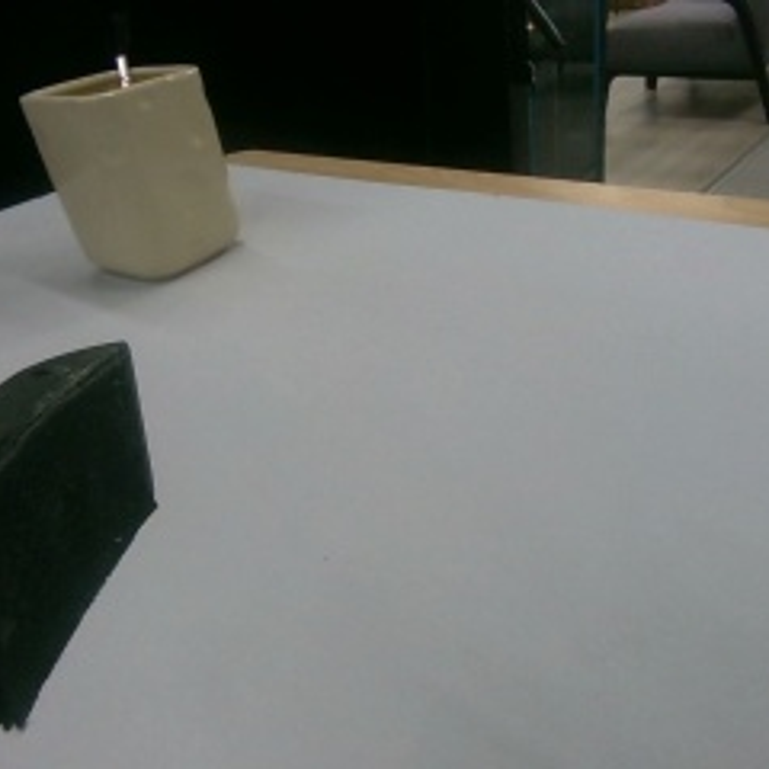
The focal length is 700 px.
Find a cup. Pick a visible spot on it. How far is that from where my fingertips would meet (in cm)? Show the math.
Where the fingertips would meet: pixel (493, 424), depth ≈ 11.2 cm
Cup: pixel (126, 136), depth ≈ 37.2 cm
Ahead = object depth - fingertip depth = 37.2 - 11.2 = 26.0 cm
Right of the fingertips ≈ -17.6 cm
Down from the fingertips ≈ -13.9 cm
Straight-line distance = √(ahead² + right² + down²) = √(26.0² + (-17.6)² + (-13.9)²) = 34.3 cm
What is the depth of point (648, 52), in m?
3.091
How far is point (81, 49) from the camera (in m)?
1.009
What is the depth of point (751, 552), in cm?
19.9
